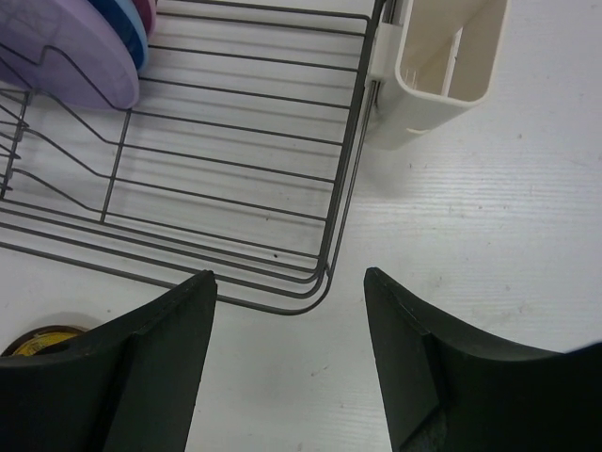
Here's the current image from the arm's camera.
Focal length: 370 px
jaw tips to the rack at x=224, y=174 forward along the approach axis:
16 centimeters
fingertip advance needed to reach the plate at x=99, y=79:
19 centimeters
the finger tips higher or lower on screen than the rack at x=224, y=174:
lower
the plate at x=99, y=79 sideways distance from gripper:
left by 15 centimeters
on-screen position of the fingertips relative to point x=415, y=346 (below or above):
above
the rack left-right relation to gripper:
left
